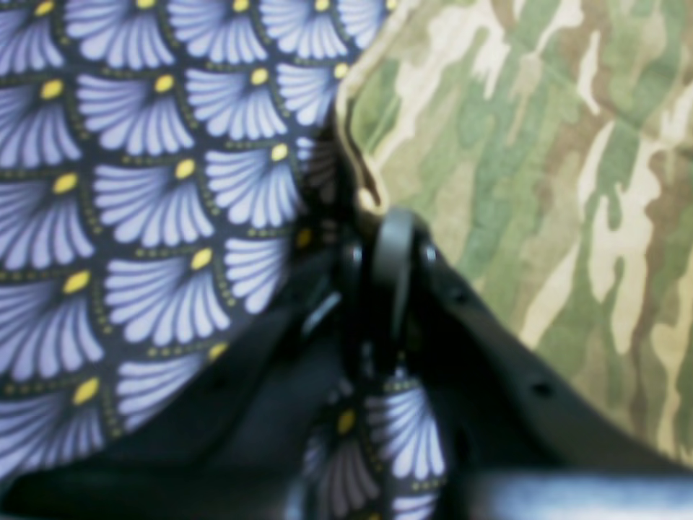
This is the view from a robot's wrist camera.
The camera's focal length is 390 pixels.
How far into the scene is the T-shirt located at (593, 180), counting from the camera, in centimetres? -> 14 centimetres
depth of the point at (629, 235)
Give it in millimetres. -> 142 millimetres
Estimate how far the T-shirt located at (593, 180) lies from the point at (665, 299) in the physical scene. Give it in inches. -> 2 inches
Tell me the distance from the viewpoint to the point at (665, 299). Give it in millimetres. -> 138 millimetres
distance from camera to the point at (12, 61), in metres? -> 0.11 metres
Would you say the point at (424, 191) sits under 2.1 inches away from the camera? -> no
